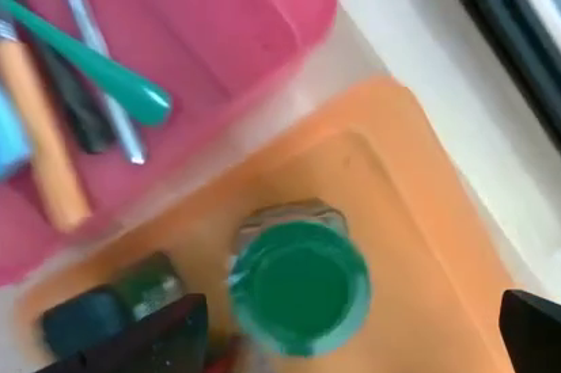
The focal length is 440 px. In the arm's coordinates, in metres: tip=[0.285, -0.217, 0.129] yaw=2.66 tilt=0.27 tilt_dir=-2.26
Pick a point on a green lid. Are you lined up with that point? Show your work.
Green lid: pixel (298, 288)
Where the gripper would land: (352, 291)
Offset right in the picture: about -0.017 m
Offset up in the picture: about 0.001 m
Picture right, in the arm's axes = (cos(yaw), sin(yaw)) = (cos(2.66), sin(2.66)) = (-0.886, 0.463)
Picture up, in the arm's axes = (-sin(yaw), cos(yaw)) = (-0.463, -0.886)
Move = offset right * picture right + offset up * picture up = -0.017 * (-0.886, 0.463) + 0.001 * (-0.463, -0.886) = (0.015, -0.009) m
New position = tip + move = (0.285, -0.217) + (0.015, -0.009) = (0.300, -0.226) m
Length of the move = sqrt(0.015^2 + (-0.009)^2) = 0.017 m
Lined up (within 0.02 m)? 0.017 < 0.02, so yes
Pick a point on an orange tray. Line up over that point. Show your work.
Orange tray: pixel (425, 177)
Where the gripper would land: (352, 291)
Offset right in the picture: about 0.054 m
Offset up in the picture: about 0.041 m
Picture right, in the arm's axes = (cos(yaw), sin(yaw)) = (cos(2.66), sin(2.66)) = (-0.886, 0.463)
Picture up, in the arm's axes = (-sin(yaw), cos(yaw)) = (-0.463, -0.886)
Move = offset right * picture right + offset up * picture up = 0.054 * (-0.886, 0.463) + 0.041 * (-0.463, -0.886) = (-0.067, -0.011) m
New position = tip + move = (0.285, -0.217) + (-0.067, -0.011) = (0.218, -0.228) m
Length of the move = sqrt((-0.067)^2 + (-0.011)^2) = 0.068 m
Lined up before the move (within 0.02 m)? 0.068 >= 0.02, so no
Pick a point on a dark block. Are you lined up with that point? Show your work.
Dark block: pixel (95, 319)
Where the gripper would land: (352, 291)
Offset right in the picture: about -0.091 m
Offset up in the picture: about -0.015 m
Picture right, in the arm's axes = (cos(yaw), sin(yaw)) = (cos(2.66), sin(2.66)) = (-0.886, 0.463)
Picture up, in the arm's axes = (-sin(yaw), cos(yaw)) = (-0.463, -0.886)
Move = offset right * picture right + offset up * picture up = -0.091 * (-0.886, 0.463) + (-0.015) * (-0.463, -0.886) = (0.088, -0.029) m
New position = tip + move = (0.285, -0.217) + (0.088, -0.029) = (0.373, -0.246) m
Length of the move = sqrt(0.088^2 + (-0.029)^2) = 0.093 m
Lined up (within 0.02 m)? 0.093 >= 0.02, so no
